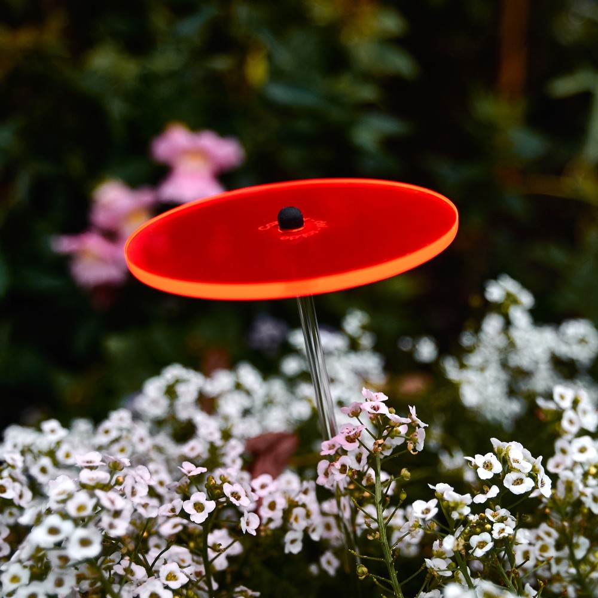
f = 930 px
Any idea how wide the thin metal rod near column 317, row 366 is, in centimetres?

0.3

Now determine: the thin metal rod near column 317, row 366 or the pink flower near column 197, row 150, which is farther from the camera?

pink flower

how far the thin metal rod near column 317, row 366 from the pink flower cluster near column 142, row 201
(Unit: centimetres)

12.9

